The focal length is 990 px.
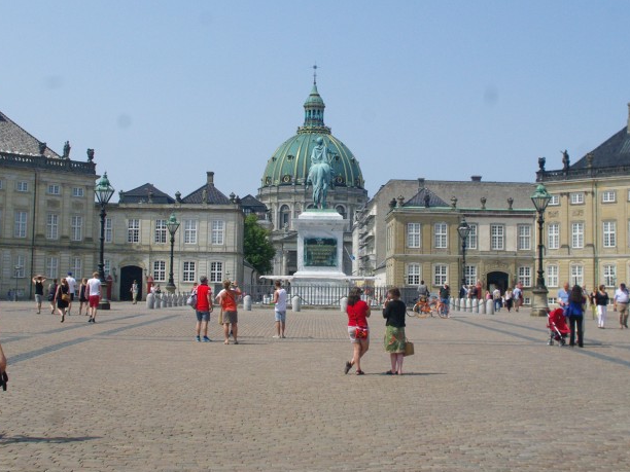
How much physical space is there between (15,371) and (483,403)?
26.4 ft

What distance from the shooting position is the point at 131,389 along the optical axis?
1458 cm

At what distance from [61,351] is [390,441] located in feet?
41.2

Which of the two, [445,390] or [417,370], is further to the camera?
[417,370]

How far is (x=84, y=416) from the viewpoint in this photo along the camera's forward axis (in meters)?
11.8

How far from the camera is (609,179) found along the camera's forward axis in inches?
3060

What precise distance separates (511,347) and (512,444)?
15192 mm

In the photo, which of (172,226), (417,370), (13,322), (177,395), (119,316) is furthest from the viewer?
(172,226)

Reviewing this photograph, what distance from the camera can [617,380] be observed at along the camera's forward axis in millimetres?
16587

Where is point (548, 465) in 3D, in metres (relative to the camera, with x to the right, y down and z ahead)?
(2.15, 2.11, 9.12)

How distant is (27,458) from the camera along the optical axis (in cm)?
926

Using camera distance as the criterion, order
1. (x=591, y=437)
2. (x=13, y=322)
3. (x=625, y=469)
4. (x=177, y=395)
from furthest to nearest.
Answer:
(x=13, y=322) > (x=177, y=395) > (x=591, y=437) > (x=625, y=469)

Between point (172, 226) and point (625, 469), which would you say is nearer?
point (625, 469)

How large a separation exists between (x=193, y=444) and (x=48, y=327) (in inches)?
843

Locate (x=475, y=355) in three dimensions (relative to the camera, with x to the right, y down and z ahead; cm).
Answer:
(358, 267, 2212)

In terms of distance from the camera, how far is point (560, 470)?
8.91m

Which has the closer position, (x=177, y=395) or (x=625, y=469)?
(x=625, y=469)

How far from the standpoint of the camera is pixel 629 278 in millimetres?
76092

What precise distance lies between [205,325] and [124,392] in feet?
38.0

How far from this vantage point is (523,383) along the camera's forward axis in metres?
16.1

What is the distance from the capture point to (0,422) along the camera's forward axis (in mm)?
11314

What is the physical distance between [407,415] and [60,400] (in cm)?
465

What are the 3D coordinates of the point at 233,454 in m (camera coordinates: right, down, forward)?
(-0.78, 2.08, 9.49)
